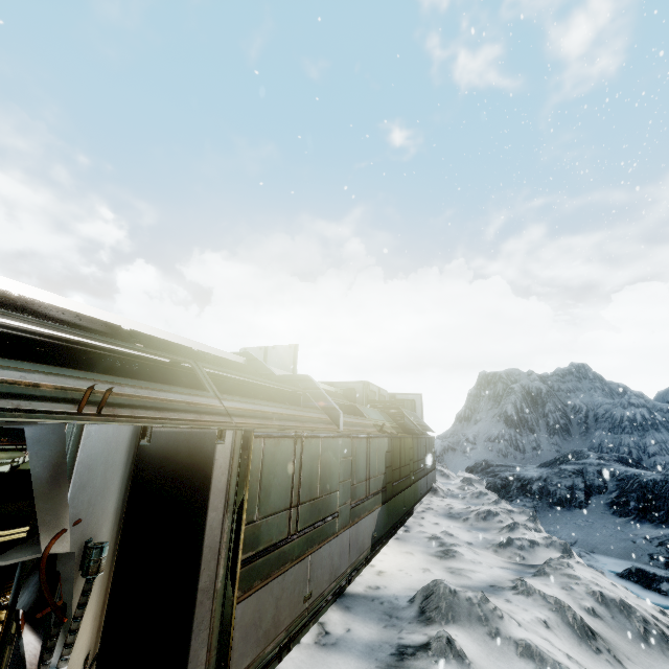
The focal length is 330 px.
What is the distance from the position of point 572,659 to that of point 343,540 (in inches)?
146

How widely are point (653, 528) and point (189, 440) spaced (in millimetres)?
17726

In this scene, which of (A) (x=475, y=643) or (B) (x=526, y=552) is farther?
(B) (x=526, y=552)

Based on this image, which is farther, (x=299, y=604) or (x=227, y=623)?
(x=299, y=604)

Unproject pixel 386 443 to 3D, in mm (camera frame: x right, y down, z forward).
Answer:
(1529, 3227, 9883)

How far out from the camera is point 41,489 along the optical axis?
5.18 feet

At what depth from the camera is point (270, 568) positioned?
4.29 m

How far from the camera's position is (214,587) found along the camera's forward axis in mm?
3613

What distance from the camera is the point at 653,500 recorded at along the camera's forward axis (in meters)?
14.1

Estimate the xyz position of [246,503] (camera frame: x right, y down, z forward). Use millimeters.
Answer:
(-1047, 2002, 3967)

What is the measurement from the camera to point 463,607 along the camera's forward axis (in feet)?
17.5

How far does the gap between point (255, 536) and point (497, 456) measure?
3178cm

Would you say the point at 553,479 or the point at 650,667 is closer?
the point at 650,667

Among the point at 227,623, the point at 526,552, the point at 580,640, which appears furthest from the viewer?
the point at 526,552

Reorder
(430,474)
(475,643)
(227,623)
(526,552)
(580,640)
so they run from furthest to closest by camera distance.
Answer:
(430,474) → (526,552) → (580,640) → (475,643) → (227,623)

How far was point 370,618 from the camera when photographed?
5535 mm

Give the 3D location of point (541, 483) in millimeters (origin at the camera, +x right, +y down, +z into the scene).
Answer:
(11204, 8043, 18062)

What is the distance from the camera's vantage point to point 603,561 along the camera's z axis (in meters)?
11.4

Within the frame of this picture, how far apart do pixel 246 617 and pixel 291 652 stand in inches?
55.2

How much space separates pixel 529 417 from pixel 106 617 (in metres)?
36.2

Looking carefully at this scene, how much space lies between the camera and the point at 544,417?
3188 cm

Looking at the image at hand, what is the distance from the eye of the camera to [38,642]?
1.73 meters

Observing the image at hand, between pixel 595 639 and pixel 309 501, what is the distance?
203 inches
